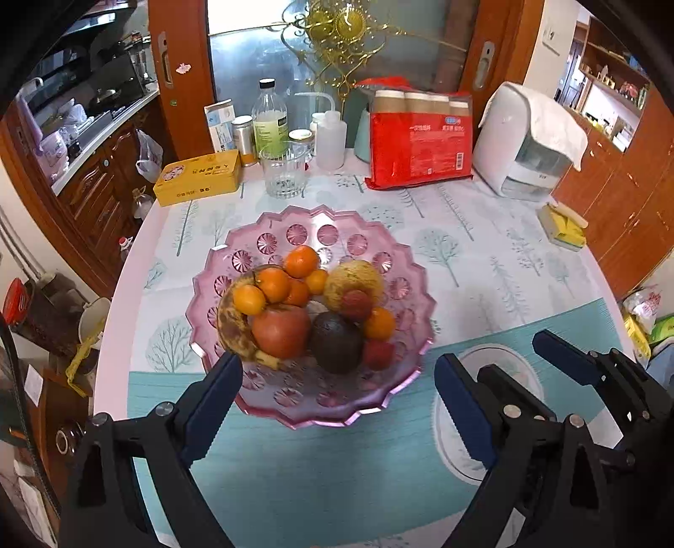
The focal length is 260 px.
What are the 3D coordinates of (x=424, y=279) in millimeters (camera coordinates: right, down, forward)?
(106, -8, 298)

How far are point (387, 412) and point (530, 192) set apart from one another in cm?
67.9

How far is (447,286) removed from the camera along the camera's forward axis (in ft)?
1.25

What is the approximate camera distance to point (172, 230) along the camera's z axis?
409 mm

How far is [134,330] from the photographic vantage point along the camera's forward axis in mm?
301

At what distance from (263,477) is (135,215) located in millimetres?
1617

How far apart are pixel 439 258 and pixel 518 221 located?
0.30 metres

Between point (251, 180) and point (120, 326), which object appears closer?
point (120, 326)

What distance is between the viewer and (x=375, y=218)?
0.45m

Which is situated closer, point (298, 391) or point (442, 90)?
point (298, 391)

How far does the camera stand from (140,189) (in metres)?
1.19

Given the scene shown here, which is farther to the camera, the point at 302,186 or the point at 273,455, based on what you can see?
the point at 302,186

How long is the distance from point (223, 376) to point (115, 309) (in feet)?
1.28

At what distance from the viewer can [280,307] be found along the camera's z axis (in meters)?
0.28

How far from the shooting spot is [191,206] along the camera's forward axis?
445mm

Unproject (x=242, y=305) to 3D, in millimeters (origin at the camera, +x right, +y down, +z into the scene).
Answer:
(-97, 21, 259)

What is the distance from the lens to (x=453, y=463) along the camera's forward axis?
0.782 feet

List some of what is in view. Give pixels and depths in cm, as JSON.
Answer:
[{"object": "pink scalloped fruit bowl", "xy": [295, 228], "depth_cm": 35.4}, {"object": "yellow tin", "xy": [198, 177], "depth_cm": 42.6}, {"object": "yellow melon-like fruit", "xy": [351, 276], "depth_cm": 29.0}, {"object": "dark avocado", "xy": [337, 342], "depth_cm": 25.7}, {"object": "spotted banana", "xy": [229, 321], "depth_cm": 25.4}, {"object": "white appliance", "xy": [526, 148], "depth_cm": 40.5}]
